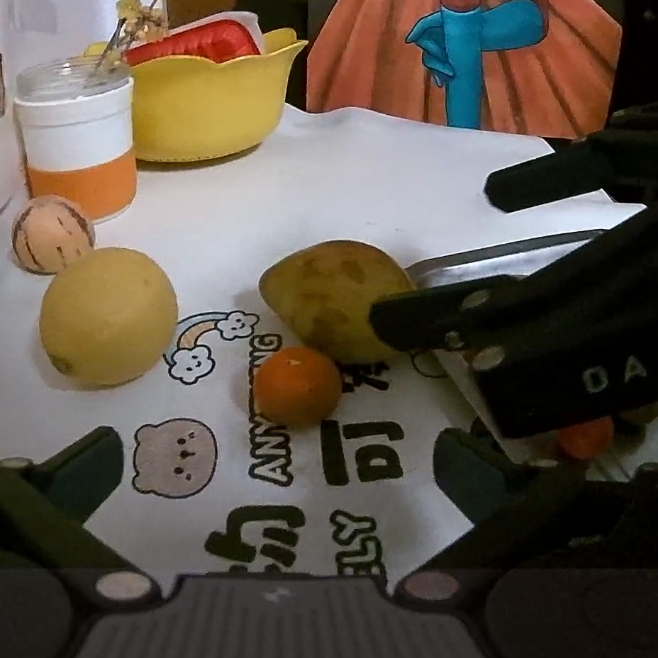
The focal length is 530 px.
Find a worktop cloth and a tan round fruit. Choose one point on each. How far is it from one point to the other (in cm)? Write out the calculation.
Worktop cloth: at (220, 491), depth ≈ 17.4 cm
Tan round fruit: at (109, 311), depth ≈ 19.3 cm
Difference across the image ≈ 7.6 cm
Depth difference = 19.3 - 17.4 = 1.9 cm
Distance = √(difference across the image² + depth difference²) = √(7.6² + 1.9²) = 7.8 cm
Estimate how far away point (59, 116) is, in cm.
29.2
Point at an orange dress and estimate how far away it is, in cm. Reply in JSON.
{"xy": [550, 87], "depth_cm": 78.6}
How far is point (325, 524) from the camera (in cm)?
16.3
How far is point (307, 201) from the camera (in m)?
0.38
